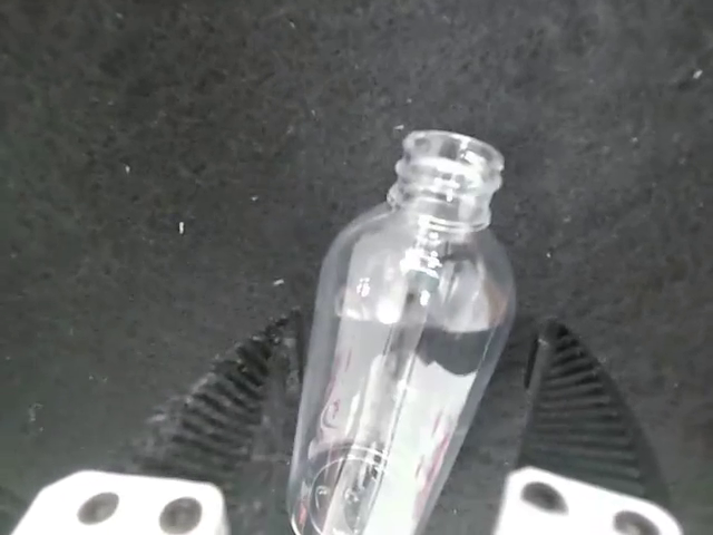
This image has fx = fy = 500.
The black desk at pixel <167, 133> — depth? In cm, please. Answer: Approximately 11.6 cm.
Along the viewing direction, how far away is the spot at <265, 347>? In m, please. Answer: Approximately 0.109 m.
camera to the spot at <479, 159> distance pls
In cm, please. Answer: Approximately 10.9 cm.
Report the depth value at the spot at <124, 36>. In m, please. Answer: Approximately 0.106 m.
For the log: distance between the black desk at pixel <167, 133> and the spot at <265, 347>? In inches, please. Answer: Approximately 2.1 in.
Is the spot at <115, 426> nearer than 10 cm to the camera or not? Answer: No.
